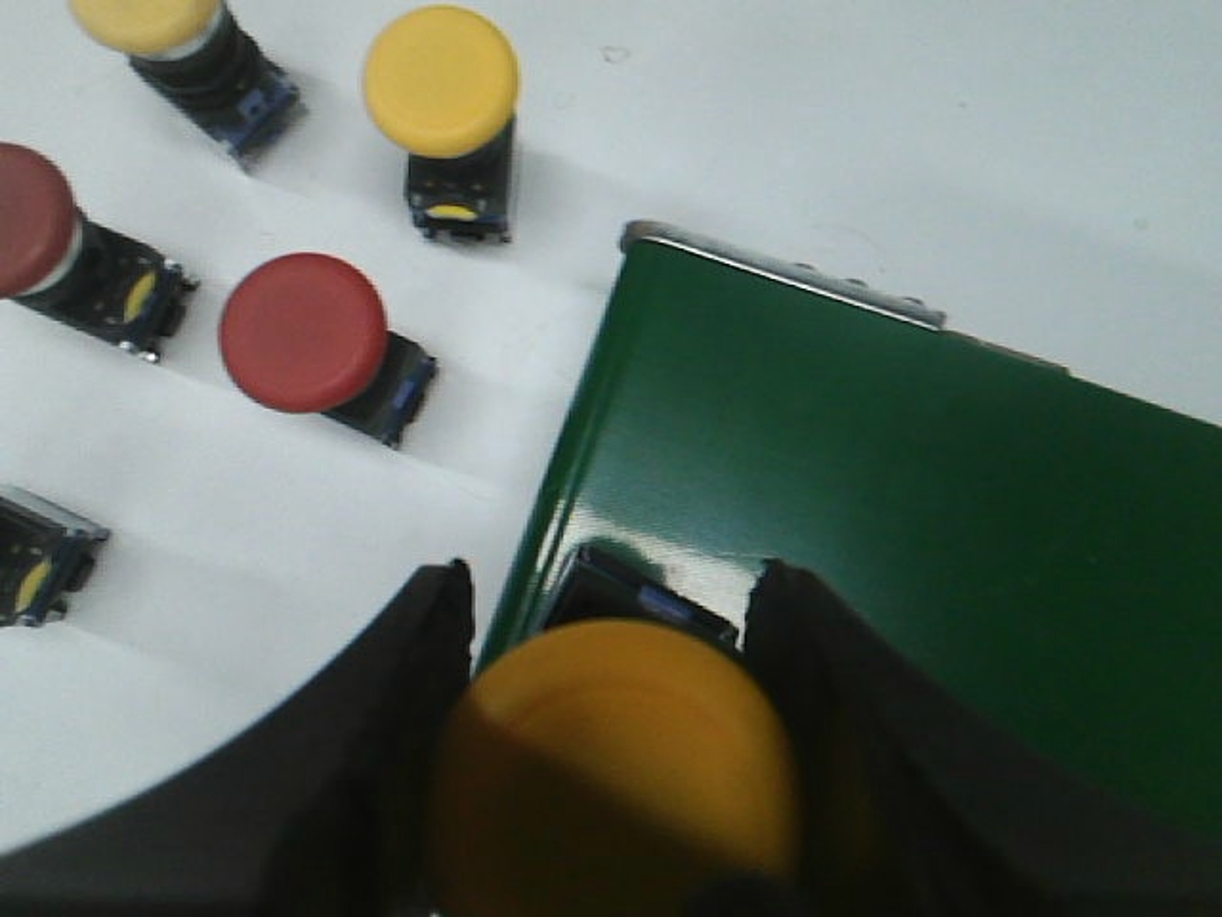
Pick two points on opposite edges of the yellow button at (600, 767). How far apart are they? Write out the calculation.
Physical size ≈ 3.8 cm
Opposite edges: (436, 767), (793, 767)
Size in the image = 793 − 436 = 357 px
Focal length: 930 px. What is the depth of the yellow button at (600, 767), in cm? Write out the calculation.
Depth = focal length × physical size / size in the image = 930 × 3.8 / 357 = 9.9 cm
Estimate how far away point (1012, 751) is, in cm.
8.2
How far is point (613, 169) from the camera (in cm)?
30.7
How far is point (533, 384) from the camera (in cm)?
29.4
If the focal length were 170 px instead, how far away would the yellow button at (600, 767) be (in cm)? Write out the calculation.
Depth = focal length × physical size / size in the image = 170 × 3.8 / 357 = 1.8 cm
